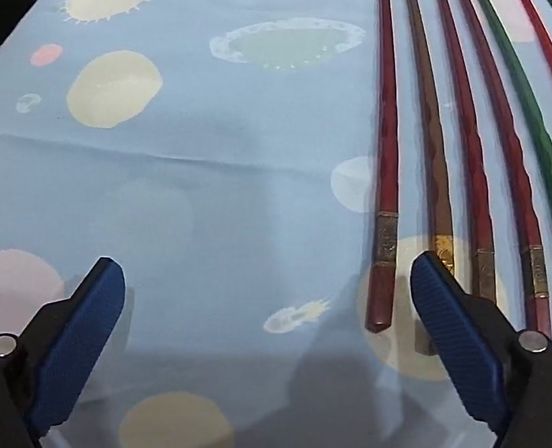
Prompt: What distance is the spot at pixel (157, 210) from the camera at? Use metres. Digits only.
Response: 0.148

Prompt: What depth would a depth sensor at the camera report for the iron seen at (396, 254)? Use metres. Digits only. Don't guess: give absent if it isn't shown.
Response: absent

Prompt: Point to the spotted tablecloth, then give the depth in metres. Don't guess: give absent if it isn't shown.
Response: (162, 145), 0.160 m

Prompt: Range to the spot at pixel (180, 413)? Use metres. Digits only.
Response: 0.117

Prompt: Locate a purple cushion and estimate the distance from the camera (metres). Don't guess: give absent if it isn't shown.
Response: absent

